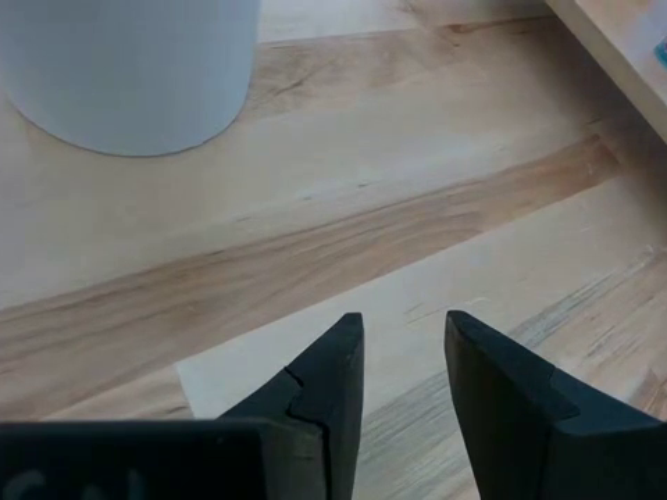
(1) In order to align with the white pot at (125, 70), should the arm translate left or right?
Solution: Left
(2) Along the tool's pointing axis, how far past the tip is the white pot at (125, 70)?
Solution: Approx. 0.044 metres
